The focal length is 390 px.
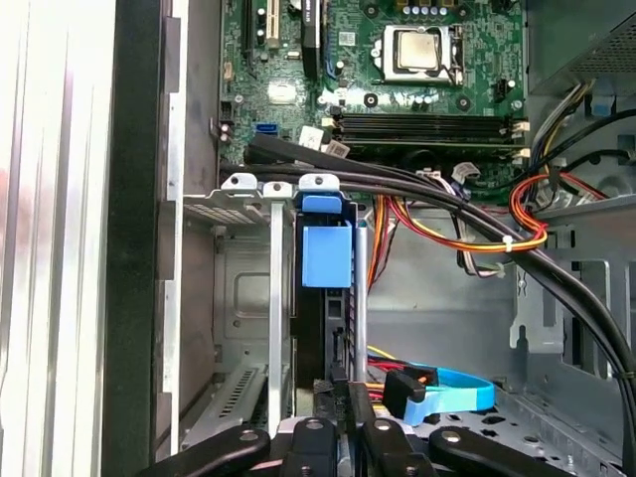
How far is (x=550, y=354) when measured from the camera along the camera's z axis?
280mm

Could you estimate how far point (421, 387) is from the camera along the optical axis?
13.6 centimetres

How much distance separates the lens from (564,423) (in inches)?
9.86

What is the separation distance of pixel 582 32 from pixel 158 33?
0.884 ft

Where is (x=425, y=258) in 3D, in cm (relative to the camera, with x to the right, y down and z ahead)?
(8.9, 1.3, 32.5)

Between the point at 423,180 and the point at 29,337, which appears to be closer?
the point at 423,180

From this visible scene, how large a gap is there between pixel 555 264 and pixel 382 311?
0.137 metres

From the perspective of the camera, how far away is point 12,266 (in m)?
0.321

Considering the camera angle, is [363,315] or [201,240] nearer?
[363,315]

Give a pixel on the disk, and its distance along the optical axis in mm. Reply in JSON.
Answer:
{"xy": [326, 258], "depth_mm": 166}

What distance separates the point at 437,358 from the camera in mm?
321

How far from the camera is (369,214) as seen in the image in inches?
10.22

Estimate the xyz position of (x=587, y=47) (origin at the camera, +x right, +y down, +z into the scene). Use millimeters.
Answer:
(178, -130, 257)

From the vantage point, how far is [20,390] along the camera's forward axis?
317mm

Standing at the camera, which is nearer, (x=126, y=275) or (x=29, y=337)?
(x=126, y=275)

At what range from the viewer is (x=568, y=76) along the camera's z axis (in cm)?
29.3

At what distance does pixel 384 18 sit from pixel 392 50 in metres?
0.030

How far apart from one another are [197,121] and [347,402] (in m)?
0.204
